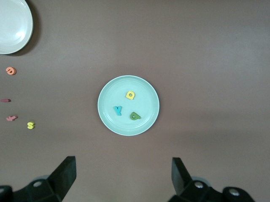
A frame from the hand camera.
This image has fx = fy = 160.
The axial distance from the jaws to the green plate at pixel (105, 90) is 37.3 centimeters.
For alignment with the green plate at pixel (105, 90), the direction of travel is left.
